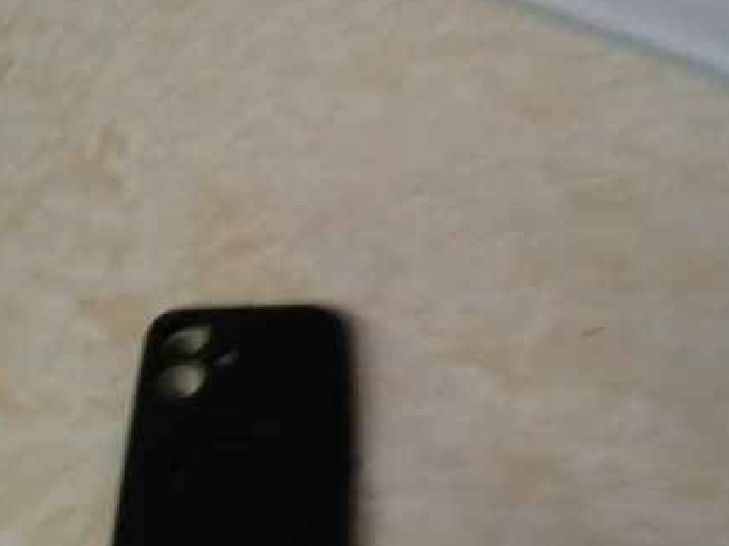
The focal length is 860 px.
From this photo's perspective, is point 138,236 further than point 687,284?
Yes

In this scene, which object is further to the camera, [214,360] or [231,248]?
[231,248]

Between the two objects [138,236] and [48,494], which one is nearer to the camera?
[48,494]

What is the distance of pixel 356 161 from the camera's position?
0.382m

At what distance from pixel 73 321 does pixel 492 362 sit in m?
0.162

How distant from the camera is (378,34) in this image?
449mm

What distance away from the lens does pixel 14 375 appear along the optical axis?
0.312 m

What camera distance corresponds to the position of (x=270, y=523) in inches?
10.18

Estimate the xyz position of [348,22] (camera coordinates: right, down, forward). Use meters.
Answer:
(-0.009, -0.135, 0.458)

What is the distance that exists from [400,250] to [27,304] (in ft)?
0.498

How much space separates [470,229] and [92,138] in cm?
18.7

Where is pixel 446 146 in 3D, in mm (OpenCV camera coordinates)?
(37, -57, 386)

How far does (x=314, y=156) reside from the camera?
38.5cm

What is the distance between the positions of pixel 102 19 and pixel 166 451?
295 mm

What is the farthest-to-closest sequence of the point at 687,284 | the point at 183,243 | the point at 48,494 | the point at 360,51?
the point at 360,51, the point at 183,243, the point at 687,284, the point at 48,494

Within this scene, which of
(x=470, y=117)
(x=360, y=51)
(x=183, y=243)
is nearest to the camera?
(x=183, y=243)

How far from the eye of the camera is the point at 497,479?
0.907 feet

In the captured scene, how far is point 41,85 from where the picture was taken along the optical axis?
17.13 inches

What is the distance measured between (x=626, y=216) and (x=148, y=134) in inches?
8.71

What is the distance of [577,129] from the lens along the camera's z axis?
391mm

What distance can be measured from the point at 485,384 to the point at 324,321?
6.1 cm

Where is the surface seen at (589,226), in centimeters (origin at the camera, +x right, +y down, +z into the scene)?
(9.3, -2.0, 35.0)

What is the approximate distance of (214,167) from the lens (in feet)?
1.260
